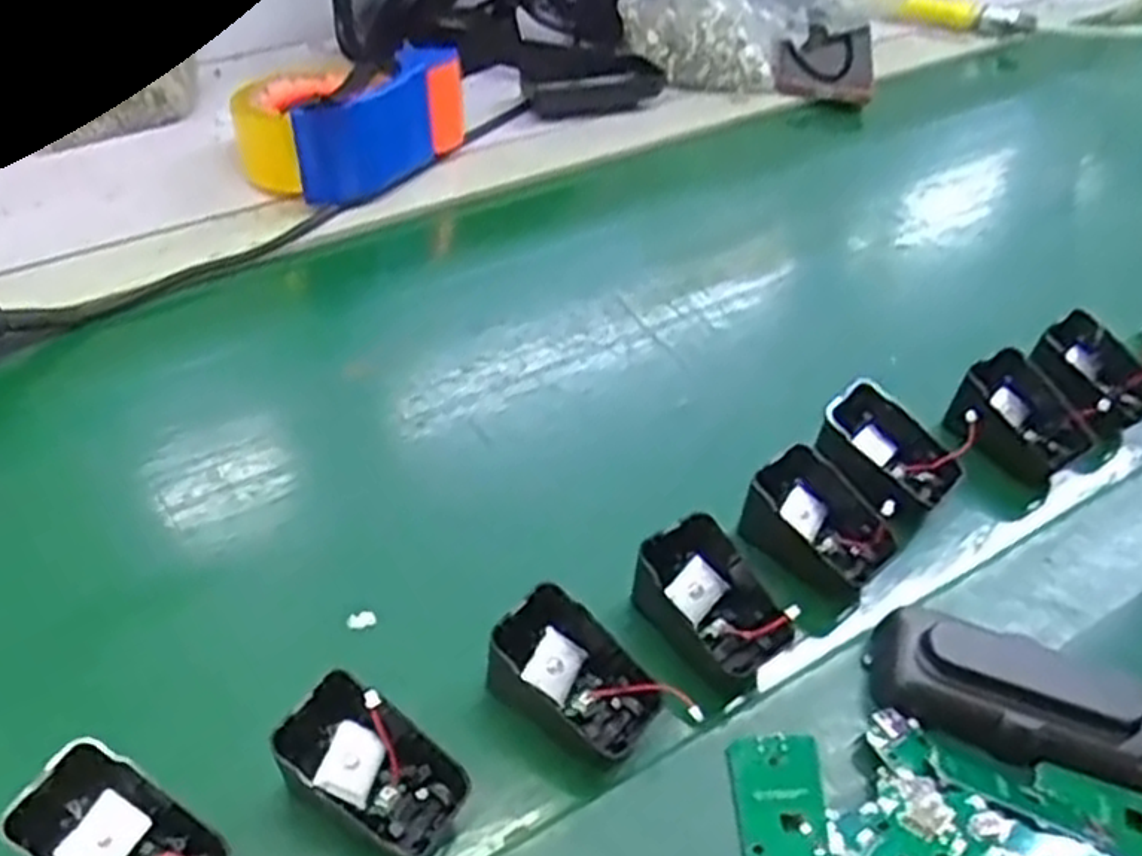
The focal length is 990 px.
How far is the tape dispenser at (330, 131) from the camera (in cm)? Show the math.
Opposite edges: (238, 156), (464, 106)
Physical size: about 15.8 cm
Apparent size = sqrt((464 - 238)^2 + (156 - 106)^2) = 231 px
Distance = focal length * physical size / apparent size = 990 * 15.8 / 231 = 67.7 cm
